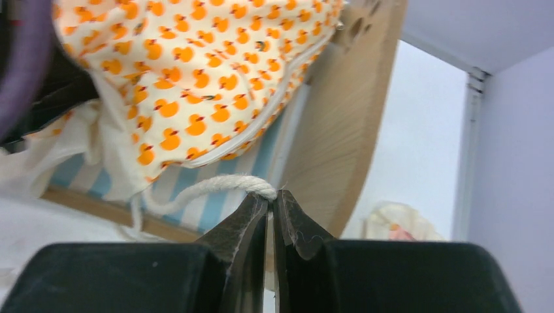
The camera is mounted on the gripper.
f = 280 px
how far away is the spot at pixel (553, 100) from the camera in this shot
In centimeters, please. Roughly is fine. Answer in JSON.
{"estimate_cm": 50}
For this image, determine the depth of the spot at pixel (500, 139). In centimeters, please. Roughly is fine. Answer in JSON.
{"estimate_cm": 57}
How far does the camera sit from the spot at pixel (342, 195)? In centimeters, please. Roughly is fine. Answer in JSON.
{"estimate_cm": 21}
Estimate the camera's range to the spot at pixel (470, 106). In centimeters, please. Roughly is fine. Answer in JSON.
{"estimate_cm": 61}
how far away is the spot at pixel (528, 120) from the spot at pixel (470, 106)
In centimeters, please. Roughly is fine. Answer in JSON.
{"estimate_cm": 10}
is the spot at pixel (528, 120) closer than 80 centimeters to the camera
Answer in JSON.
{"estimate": true}
